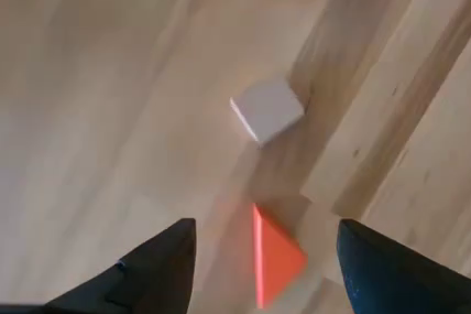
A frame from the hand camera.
Do you know how wide the pale cube is (mm)? Reply in plain English.
Answer: The real-world width of the pale cube is close to 30 mm.
What is the depth value of the red wedge (mm)? Reply in plain English.
Answer: The depth of the red wedge is 208 mm.
